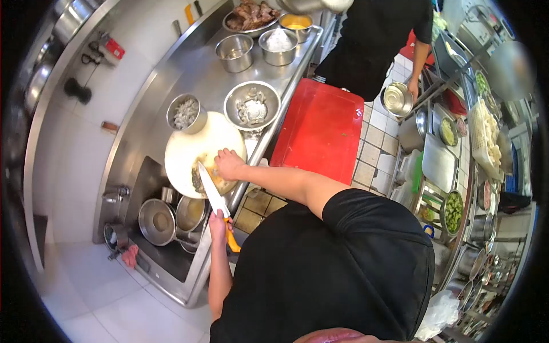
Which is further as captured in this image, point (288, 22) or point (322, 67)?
point (322, 67)

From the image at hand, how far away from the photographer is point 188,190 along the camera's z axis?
2.087 ft

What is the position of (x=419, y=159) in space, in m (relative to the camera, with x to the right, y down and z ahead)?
(1.159, -0.020, 1.070)

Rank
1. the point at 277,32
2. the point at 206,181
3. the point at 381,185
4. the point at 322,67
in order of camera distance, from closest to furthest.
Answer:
the point at 206,181
the point at 277,32
the point at 322,67
the point at 381,185

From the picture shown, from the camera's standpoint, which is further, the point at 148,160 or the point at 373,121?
the point at 373,121

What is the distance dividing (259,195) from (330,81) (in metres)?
1.064

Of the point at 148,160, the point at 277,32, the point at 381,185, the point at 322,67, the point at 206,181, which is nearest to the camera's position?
the point at 206,181

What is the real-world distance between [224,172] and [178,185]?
257 mm

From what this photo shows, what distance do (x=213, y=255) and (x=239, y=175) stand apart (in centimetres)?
27.7

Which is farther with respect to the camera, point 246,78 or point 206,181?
point 246,78

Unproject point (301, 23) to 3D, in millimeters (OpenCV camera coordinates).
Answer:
(155, -812, 785)

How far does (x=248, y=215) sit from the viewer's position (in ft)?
4.902

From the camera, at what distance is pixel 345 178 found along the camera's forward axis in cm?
95.1

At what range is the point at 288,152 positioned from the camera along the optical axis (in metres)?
0.979

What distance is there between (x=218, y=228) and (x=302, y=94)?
35.53 inches

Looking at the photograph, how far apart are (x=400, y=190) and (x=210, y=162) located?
133.8 cm

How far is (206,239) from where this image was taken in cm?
71.5

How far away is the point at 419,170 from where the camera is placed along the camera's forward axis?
103.6cm

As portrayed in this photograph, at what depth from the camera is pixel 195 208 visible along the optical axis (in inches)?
35.96

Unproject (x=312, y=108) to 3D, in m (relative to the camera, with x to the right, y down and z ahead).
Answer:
(0.228, -0.322, 1.016)

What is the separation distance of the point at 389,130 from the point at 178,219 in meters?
1.984

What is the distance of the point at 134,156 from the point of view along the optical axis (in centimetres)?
75.4

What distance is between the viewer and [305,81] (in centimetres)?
110.5
